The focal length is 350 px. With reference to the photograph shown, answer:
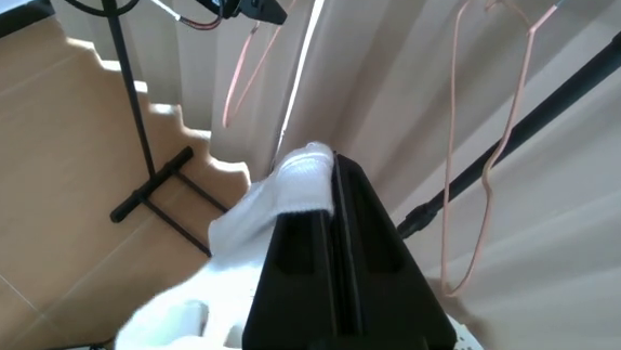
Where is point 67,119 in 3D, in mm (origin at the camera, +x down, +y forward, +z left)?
(-226, 1414, 994)

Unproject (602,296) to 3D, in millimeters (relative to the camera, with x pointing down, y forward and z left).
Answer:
(271, 797, -650)

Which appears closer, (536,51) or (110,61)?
(536,51)

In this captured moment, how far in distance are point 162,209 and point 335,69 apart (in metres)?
0.872

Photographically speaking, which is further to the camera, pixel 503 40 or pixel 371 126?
pixel 371 126

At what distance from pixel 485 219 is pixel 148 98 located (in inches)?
53.88

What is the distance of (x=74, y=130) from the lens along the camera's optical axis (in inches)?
54.94

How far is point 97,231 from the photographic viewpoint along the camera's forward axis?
4.013ft

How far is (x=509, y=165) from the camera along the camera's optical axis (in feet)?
2.430

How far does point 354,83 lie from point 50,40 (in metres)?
1.555

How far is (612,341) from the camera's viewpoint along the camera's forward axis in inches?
34.52

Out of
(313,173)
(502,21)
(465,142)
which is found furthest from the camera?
(465,142)

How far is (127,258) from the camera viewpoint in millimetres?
1202

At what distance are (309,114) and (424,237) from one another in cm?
50.0

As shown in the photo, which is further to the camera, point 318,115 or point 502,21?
point 318,115

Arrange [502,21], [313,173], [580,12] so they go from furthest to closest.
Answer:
[502,21] → [580,12] → [313,173]

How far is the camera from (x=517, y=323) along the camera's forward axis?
106.6 cm

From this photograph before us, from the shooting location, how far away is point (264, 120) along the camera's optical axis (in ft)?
3.676

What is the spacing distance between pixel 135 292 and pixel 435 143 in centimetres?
104.1

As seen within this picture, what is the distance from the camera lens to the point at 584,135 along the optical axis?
0.606 metres

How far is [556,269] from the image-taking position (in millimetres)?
823

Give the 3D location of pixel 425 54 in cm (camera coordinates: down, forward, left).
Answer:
(-22.2, 66.4, -21.4)

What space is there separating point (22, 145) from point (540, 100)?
1.639m
